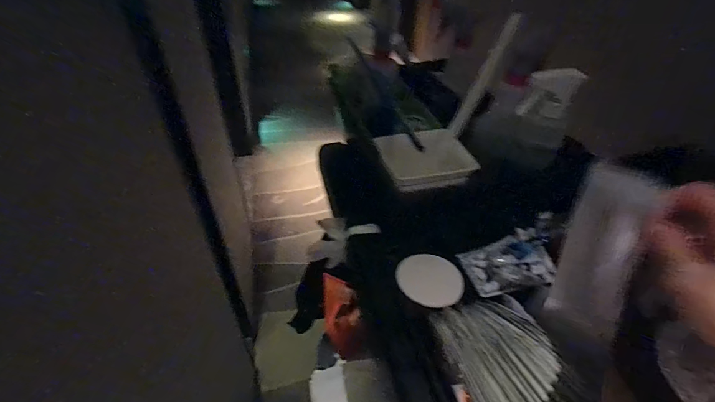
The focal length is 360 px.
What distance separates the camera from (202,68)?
61.0 centimetres

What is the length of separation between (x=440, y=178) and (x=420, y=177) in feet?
0.096

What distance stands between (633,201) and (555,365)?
172 mm

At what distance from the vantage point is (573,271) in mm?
332

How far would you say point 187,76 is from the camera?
584 millimetres

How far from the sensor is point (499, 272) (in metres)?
0.510

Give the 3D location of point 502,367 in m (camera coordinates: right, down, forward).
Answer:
(0.141, 0.162, 0.350)

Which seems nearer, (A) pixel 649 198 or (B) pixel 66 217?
(A) pixel 649 198

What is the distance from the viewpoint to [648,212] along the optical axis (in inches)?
11.01

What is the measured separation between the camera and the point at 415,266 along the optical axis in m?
0.489

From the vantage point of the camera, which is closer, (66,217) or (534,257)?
(66,217)

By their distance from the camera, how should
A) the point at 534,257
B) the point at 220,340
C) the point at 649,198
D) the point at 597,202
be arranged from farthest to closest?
1. the point at 220,340
2. the point at 534,257
3. the point at 597,202
4. the point at 649,198

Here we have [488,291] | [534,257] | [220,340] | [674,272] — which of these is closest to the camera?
[674,272]

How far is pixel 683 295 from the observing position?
9.31 inches

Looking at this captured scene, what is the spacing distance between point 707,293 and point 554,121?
1.084ft

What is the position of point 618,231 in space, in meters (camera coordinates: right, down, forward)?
(0.215, 0.025, 0.297)

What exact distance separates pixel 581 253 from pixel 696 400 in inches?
5.64

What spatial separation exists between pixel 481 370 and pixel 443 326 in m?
0.054

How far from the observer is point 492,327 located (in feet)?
1.248

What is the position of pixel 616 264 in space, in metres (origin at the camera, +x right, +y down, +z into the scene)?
(0.216, 0.053, 0.301)

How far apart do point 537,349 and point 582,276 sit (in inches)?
3.56

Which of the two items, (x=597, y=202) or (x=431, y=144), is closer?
(x=597, y=202)

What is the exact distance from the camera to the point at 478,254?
528mm
